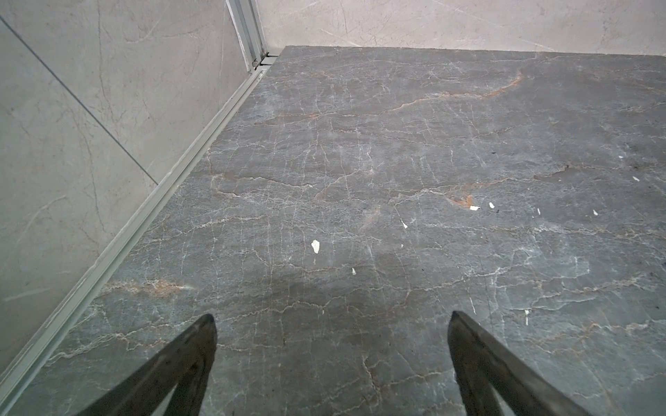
Input: How far is pixel (491,370) from me, looking through this camera?
Output: 3in
Input: What's the distance from my viewpoint to pixel (133,134)?
Output: 10in
Input: quick check: pixel (417,133) or pixel (383,364) closer to cam?
Output: pixel (383,364)
Input: What is the Euclidean distance between pixel (128,68) and pixel (491,370)?
Output: 14in
